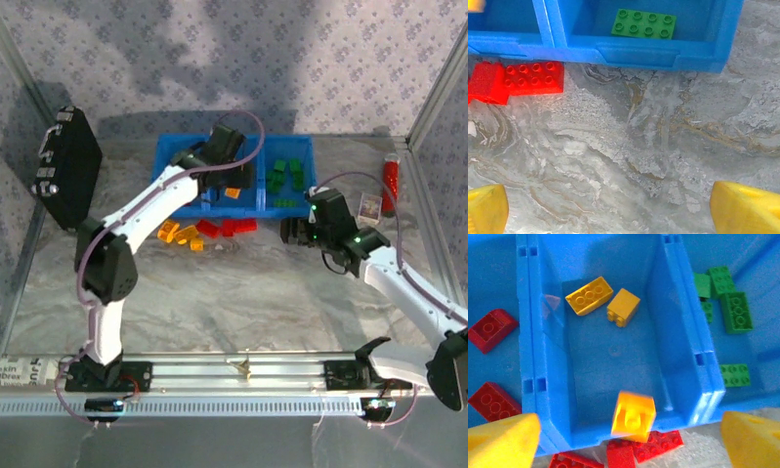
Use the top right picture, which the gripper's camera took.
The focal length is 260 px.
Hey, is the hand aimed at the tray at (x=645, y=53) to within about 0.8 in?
No
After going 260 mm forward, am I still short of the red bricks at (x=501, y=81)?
No
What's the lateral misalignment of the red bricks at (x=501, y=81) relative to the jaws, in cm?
Left by 11.7 cm
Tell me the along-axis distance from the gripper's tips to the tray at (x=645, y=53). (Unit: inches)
6.0 in
